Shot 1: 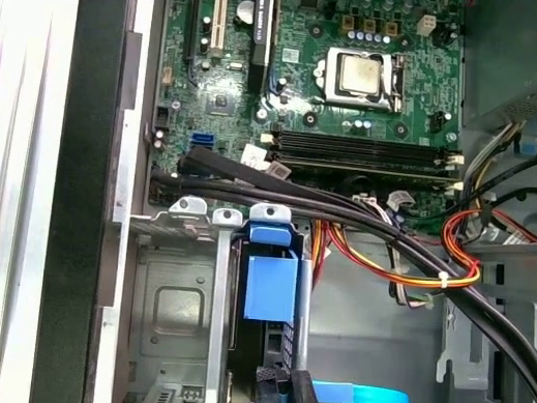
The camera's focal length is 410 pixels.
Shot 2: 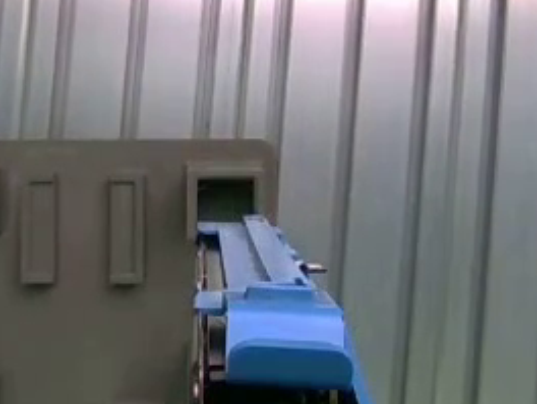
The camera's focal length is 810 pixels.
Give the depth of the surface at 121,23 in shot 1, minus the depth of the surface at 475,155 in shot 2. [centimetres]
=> -29.3 cm
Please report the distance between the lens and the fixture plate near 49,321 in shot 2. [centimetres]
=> Roughly 43.4 cm
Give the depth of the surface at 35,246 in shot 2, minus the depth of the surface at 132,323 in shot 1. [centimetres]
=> 12.3 cm
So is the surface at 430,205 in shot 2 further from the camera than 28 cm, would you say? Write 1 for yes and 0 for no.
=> 1
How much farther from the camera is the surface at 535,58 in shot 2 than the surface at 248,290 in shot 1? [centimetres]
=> 28.4 cm
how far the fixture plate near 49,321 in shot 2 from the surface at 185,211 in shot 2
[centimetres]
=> Roughly 9.4 cm
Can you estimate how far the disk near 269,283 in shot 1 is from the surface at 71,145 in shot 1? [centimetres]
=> Roughly 9.2 cm
